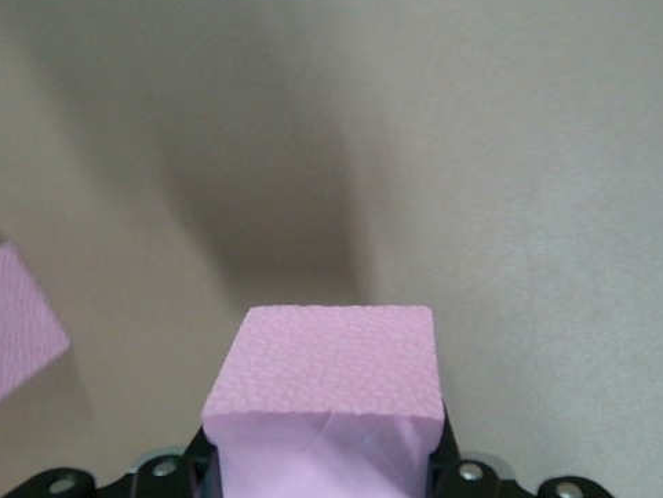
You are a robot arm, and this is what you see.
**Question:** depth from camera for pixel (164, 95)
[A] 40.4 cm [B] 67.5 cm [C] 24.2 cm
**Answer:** C

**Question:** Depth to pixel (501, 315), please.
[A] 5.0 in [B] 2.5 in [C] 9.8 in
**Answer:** C

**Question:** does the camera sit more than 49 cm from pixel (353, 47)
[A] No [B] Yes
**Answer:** A

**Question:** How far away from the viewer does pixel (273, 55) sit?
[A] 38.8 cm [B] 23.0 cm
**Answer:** B

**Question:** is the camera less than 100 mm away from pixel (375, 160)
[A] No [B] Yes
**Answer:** A

